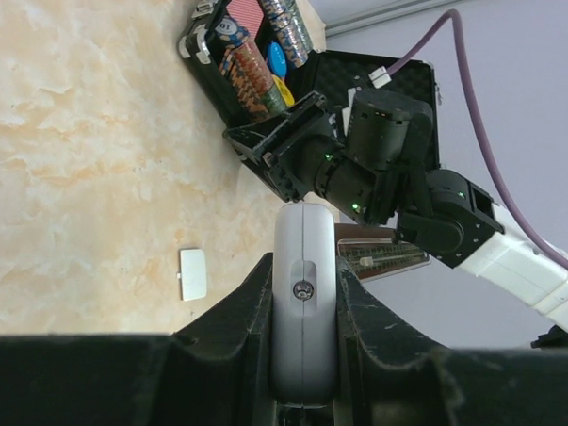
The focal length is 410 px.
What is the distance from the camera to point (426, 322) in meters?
0.841

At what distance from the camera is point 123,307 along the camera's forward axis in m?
0.330

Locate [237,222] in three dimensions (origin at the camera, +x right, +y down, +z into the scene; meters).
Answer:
(-0.056, 0.012, 0.499)

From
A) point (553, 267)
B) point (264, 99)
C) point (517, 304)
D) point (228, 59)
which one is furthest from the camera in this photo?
point (517, 304)

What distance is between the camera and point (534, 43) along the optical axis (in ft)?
2.596

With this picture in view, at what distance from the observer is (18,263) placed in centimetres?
26.1

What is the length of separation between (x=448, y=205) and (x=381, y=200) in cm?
5.9

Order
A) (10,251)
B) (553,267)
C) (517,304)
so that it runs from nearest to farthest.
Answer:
(10,251) < (553,267) < (517,304)

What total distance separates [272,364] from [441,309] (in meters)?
0.816

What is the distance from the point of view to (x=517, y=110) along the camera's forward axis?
0.795 meters

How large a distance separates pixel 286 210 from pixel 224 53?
0.375 m

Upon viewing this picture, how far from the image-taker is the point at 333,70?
700 mm

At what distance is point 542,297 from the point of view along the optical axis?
0.369 meters

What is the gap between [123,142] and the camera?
1.141ft

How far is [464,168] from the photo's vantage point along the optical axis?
0.830 meters

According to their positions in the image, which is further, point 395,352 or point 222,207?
point 222,207

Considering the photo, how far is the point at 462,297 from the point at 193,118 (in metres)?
0.656

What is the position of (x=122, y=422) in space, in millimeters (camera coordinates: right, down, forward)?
(-13, 16, 32)

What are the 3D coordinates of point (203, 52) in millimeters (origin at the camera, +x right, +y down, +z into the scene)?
(-80, -160, 409)

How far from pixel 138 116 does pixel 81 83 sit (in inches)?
2.32

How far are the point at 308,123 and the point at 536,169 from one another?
586mm

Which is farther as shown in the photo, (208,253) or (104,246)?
(208,253)

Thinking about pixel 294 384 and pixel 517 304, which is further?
pixel 517 304
